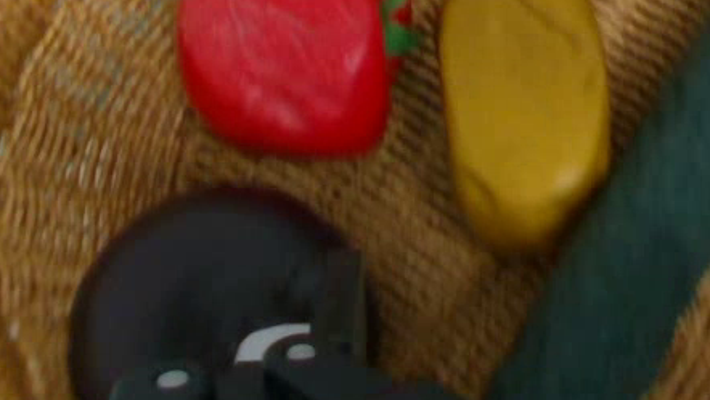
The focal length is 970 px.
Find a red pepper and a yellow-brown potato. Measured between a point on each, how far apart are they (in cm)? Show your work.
Red pepper: at (291, 36), depth ≈ 26.9 cm
Yellow-brown potato: at (522, 98), depth ≈ 27.4 cm
Difference in the image plane ≈ 6.7 cm
Depth difference = 27.4 - 26.9 = 0.5 cm
Straight-line distance = √(difference in the image plane² + depth difference²) = √(6.7² + 0.5²) = 6.7 cm
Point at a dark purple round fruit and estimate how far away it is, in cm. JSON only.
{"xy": [195, 283], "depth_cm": 25.0}
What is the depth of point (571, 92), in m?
0.274
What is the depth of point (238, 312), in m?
0.246
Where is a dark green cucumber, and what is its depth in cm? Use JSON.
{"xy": [707, 164], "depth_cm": 27.6}
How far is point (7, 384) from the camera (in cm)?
28.2
